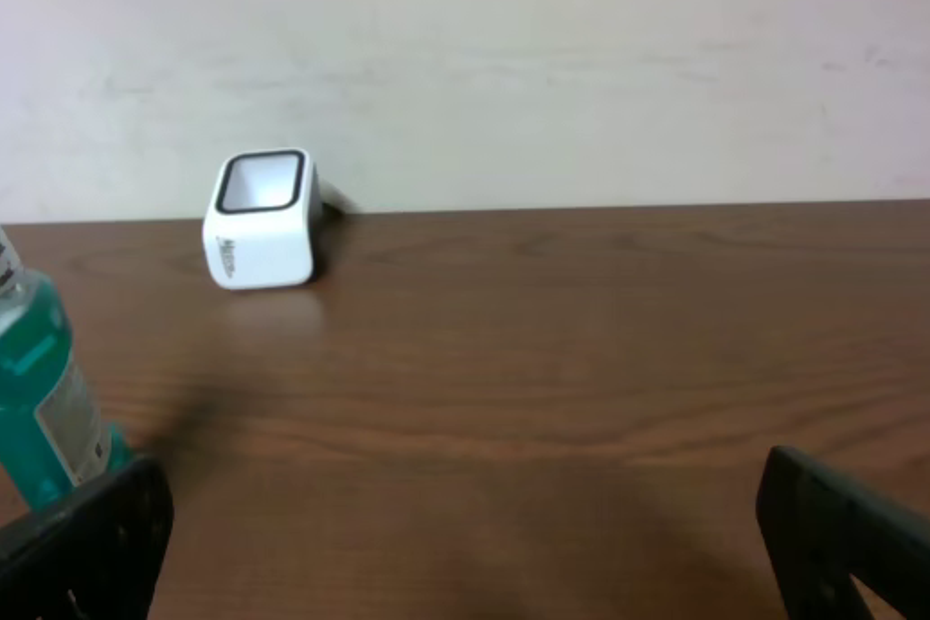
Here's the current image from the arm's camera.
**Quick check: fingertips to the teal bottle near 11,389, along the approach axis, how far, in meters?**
about 0.140m

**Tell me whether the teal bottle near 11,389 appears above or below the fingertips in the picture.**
above

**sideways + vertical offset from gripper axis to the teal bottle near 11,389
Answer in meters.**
left by 0.195m, down by 0.072m

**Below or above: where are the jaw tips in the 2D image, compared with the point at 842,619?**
above

